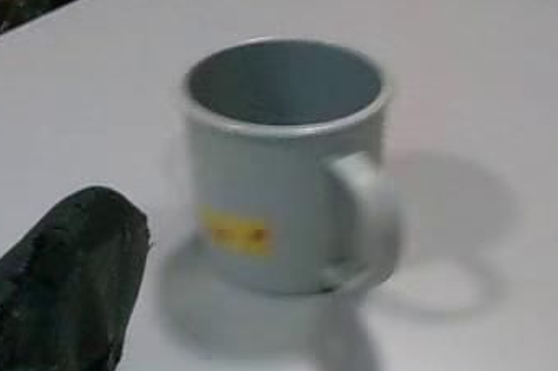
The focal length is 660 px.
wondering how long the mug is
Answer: roughly 10.6 cm
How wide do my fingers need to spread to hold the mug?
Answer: roughly 7.0 cm
